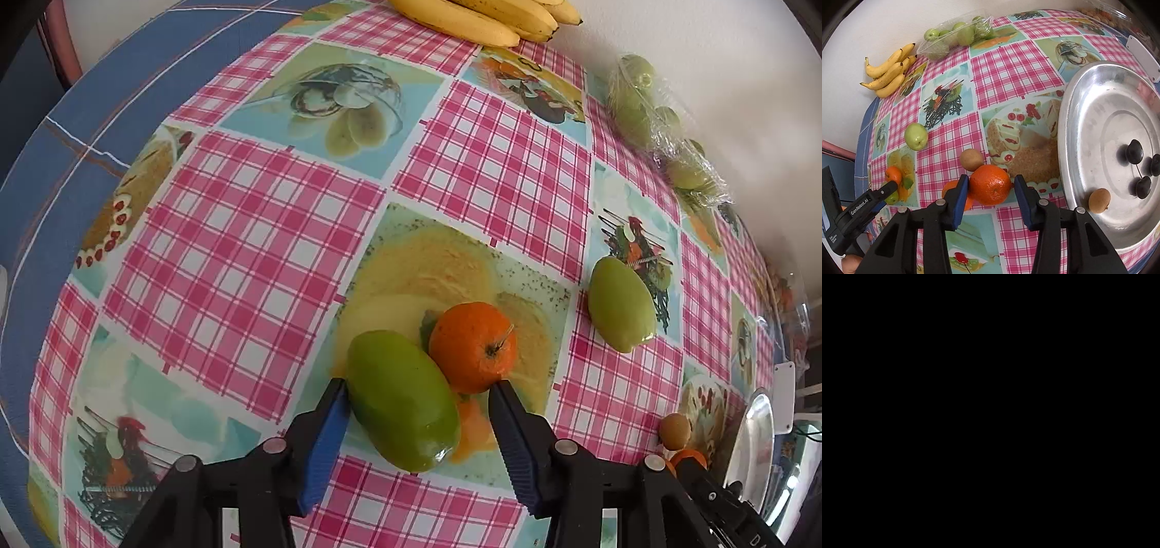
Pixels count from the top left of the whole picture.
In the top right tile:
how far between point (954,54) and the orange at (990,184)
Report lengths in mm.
Roughly 285mm.
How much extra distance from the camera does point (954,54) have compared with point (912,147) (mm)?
Roughly 69mm.
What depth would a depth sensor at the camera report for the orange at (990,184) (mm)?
Roughly 109mm.
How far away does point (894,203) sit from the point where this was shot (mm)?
Roughly 175mm.
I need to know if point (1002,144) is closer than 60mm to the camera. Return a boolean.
False
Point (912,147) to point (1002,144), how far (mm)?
Roughly 129mm.
